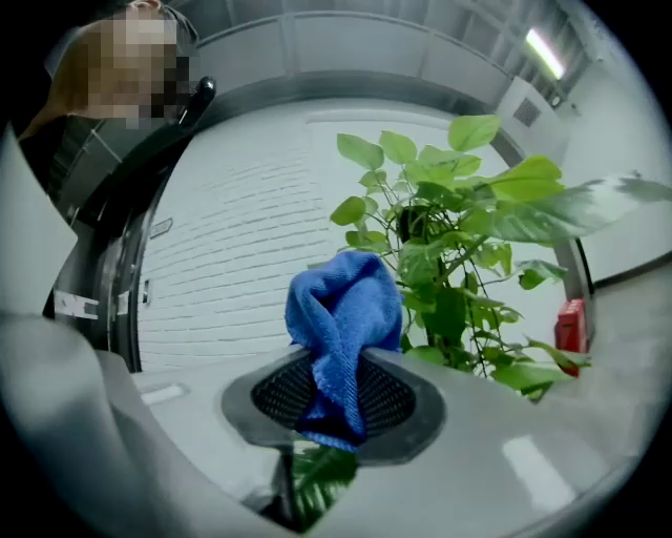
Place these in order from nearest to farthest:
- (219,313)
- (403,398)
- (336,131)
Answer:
(403,398) < (219,313) < (336,131)

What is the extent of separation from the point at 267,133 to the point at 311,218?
1.017m

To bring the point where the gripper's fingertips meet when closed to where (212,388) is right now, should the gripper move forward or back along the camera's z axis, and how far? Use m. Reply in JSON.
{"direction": "back", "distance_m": 0.063}

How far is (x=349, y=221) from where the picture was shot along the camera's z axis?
47.0 centimetres

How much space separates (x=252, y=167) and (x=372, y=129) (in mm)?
988

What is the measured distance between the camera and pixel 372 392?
0.082 metres

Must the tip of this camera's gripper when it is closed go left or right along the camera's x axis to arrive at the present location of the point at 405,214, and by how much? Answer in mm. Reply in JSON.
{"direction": "right", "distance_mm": 189}

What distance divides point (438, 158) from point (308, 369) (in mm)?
455

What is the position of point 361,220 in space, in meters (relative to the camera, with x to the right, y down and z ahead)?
(0.074, -0.151, 0.479)

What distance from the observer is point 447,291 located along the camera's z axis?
0.215 meters

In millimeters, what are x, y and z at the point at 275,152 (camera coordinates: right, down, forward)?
(-444, -823, 937)

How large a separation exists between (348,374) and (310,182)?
96.2cm

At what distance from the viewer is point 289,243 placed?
73.3 centimetres

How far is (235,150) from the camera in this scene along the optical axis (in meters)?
0.968

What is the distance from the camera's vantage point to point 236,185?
84.8 cm

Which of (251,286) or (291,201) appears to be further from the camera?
(291,201)

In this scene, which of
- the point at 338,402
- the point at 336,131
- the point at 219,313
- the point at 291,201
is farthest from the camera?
the point at 336,131

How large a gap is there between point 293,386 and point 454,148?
0.543 m

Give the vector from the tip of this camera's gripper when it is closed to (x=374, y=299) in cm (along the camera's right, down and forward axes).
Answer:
(3.2, -3.1, 0.1)

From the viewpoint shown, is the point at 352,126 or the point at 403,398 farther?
the point at 352,126

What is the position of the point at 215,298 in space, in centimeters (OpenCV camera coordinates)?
(-59.1, 14.7, 64.8)

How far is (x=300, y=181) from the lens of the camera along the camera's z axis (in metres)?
0.849

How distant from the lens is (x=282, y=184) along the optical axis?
2.763 ft

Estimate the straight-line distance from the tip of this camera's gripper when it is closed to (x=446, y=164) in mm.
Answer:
481

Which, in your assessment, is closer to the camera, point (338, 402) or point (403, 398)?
point (403, 398)

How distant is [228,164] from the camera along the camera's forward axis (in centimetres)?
91.7

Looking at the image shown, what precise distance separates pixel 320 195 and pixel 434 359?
855 mm
